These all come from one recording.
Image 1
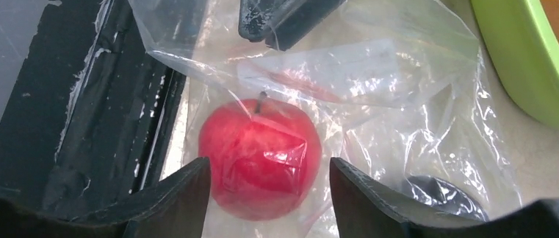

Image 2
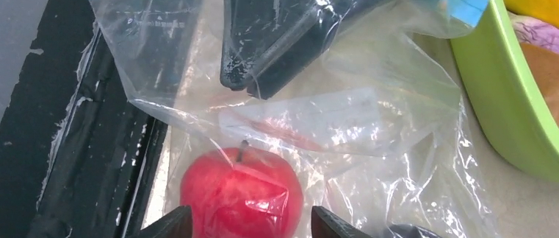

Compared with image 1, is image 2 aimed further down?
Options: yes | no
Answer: no
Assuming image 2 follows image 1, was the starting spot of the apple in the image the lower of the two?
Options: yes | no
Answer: no
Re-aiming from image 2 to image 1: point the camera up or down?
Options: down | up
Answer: down
